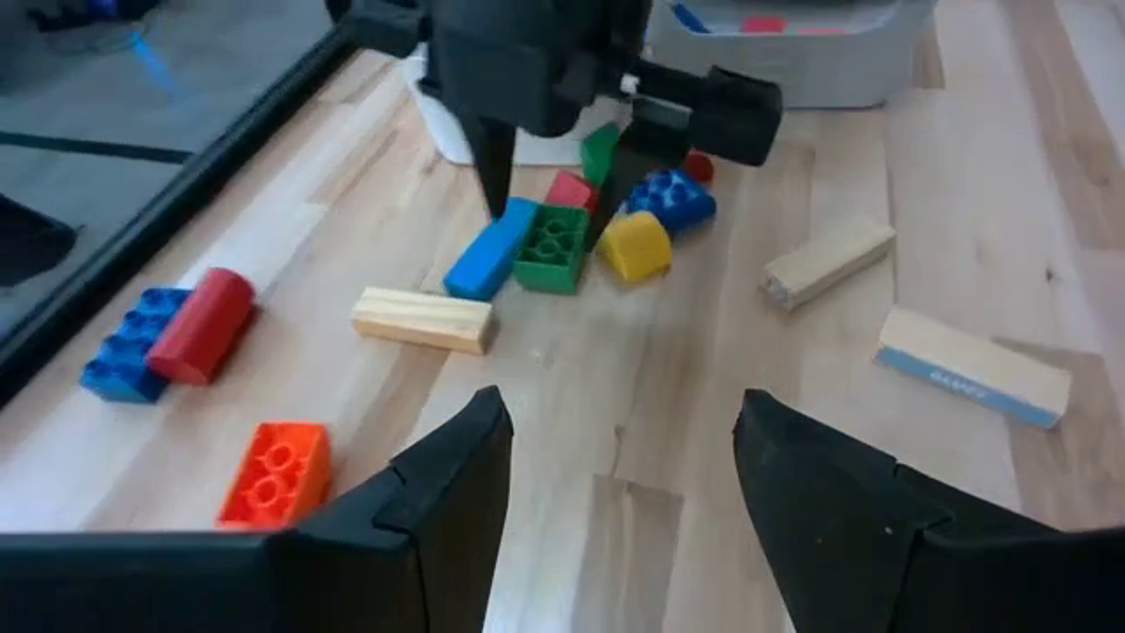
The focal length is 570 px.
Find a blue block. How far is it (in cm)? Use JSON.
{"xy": [118, 378], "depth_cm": 28.8}
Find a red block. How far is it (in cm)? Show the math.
Pixel: (188, 352)
Opposite edges: (172, 379), (240, 276)
Apparent size = sqrt((240 - 172)**2 + (379 - 276)**2) = 123 px
Physical size ~ 6.4 cm
Distance = focal length * physical size / apparent size = 570 * 6.4 / 123 = 29.7 cm
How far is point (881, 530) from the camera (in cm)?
6.3
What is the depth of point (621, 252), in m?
0.314
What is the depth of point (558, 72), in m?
0.179
